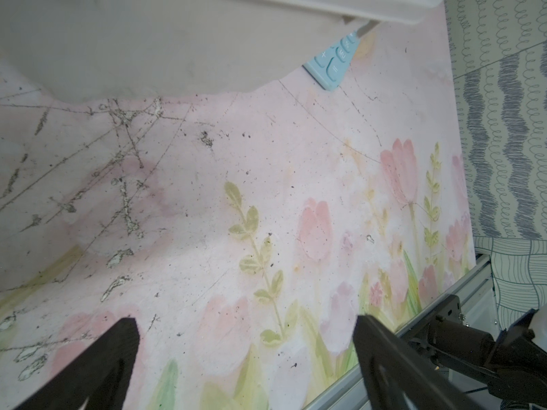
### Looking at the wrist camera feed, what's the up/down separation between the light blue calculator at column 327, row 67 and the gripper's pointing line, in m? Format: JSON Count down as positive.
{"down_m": -0.096}

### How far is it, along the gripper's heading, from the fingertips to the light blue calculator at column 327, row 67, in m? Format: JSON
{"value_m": 0.247}

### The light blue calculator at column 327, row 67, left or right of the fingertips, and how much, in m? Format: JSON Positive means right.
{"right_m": 0.095}

